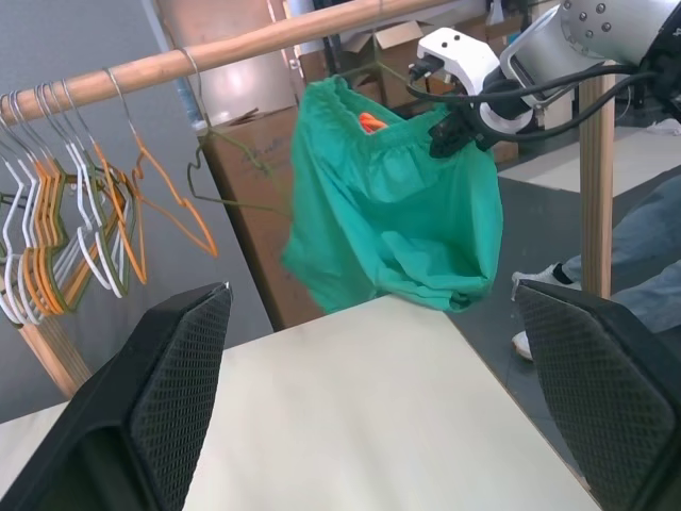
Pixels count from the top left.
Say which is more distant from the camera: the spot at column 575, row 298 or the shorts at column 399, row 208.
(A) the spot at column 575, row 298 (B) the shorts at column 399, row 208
B
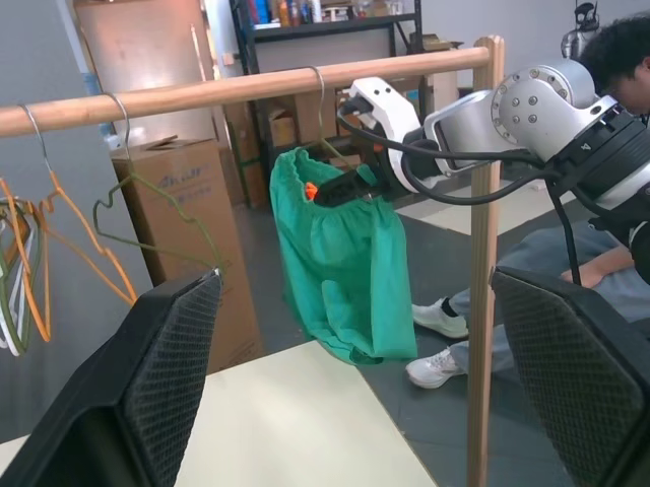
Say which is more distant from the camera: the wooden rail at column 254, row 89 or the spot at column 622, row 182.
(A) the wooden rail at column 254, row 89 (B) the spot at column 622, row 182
A
